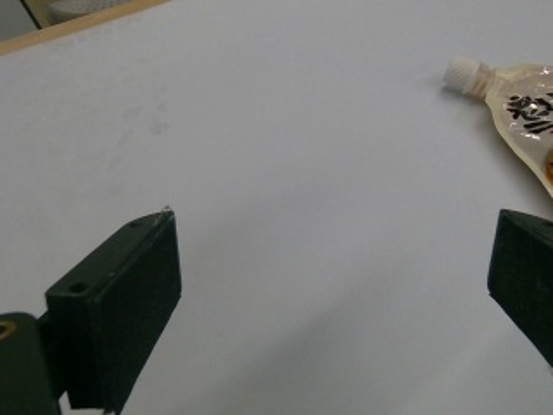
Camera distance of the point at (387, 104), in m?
0.23

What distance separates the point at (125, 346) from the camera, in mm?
72

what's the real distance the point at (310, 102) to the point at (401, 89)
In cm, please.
6

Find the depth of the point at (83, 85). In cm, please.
29

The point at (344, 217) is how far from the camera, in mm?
184

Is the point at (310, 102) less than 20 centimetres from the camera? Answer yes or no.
No

